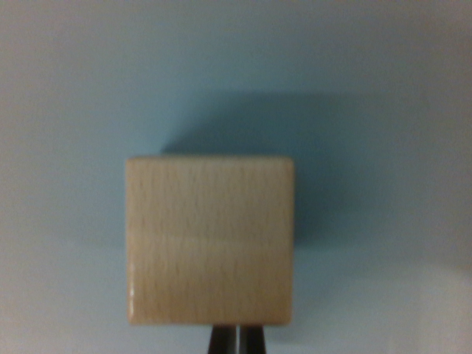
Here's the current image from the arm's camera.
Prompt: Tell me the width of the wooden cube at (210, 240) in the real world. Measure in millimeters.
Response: About 43 mm

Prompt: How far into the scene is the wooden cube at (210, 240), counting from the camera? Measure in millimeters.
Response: About 117 mm

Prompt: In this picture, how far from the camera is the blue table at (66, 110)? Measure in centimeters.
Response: About 15.9 cm

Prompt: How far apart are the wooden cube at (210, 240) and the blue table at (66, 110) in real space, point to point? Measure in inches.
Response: About 3.1 in

